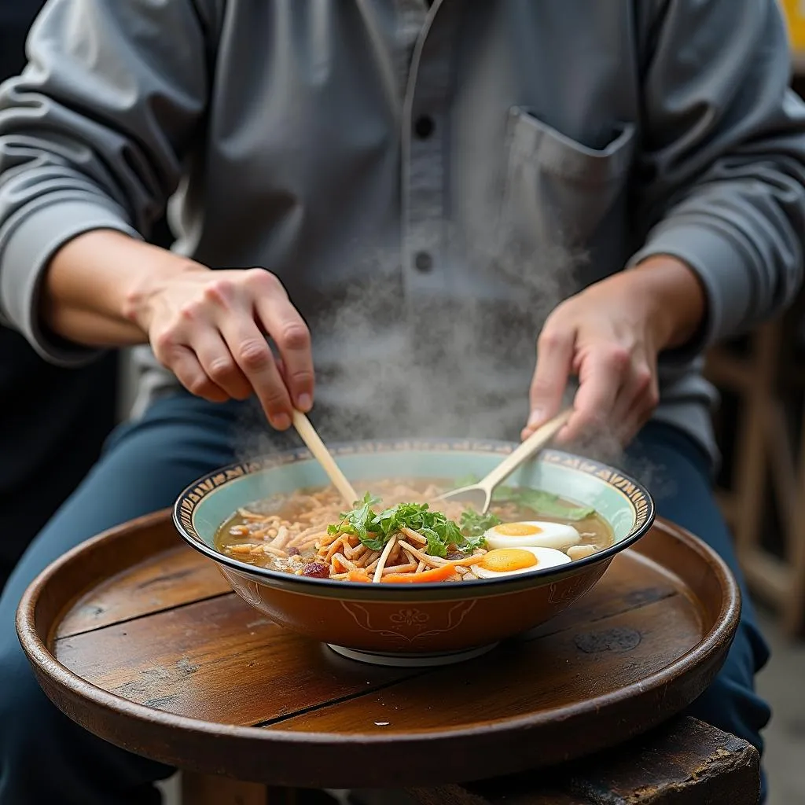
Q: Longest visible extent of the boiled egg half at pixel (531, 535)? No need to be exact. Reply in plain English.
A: I'd say 58mm.
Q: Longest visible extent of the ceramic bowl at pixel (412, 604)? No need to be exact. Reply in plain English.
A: I'd say 253mm.
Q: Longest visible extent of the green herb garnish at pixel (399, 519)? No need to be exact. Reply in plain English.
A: I'd say 87mm.
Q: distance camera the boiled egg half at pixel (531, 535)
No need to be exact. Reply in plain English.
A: Roughly 941mm from the viewpoint.
